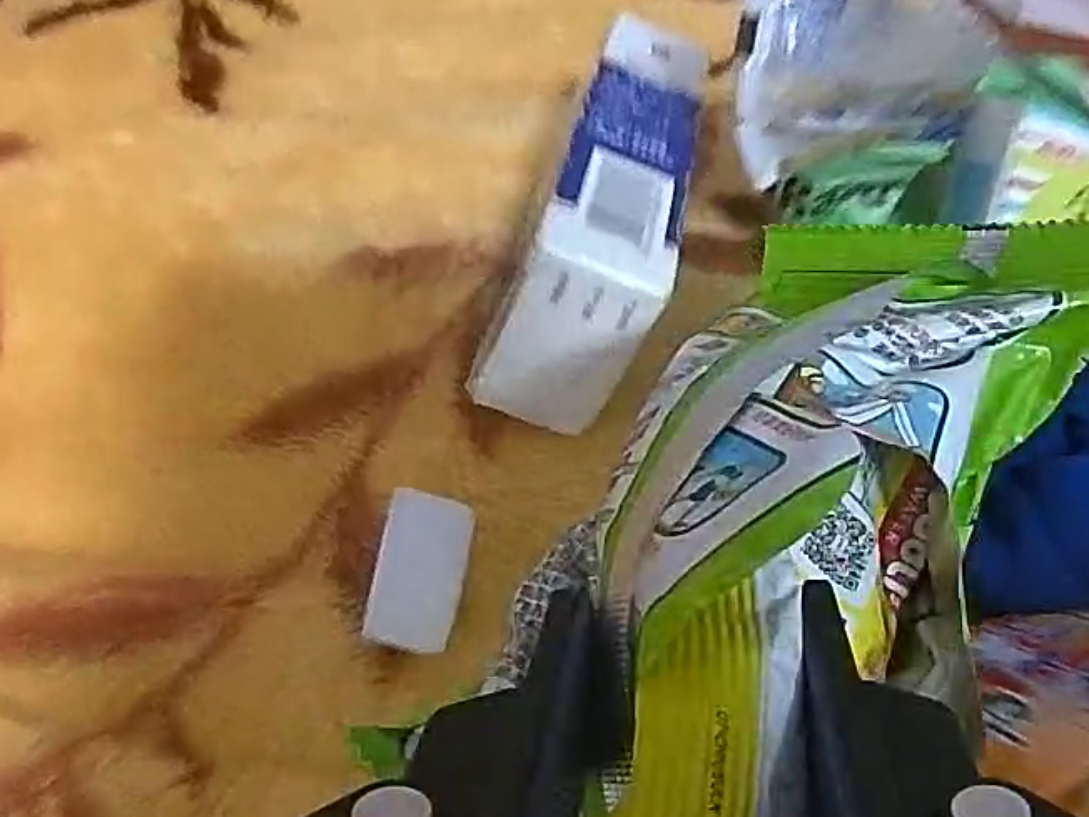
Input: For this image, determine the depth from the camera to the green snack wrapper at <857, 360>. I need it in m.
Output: 0.135 metres
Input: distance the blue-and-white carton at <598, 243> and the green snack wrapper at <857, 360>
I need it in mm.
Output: 90 millimetres
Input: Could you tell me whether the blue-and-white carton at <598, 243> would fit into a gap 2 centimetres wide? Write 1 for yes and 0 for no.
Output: 0
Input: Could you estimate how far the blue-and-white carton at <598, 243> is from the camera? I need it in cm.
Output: 21.0 centimetres
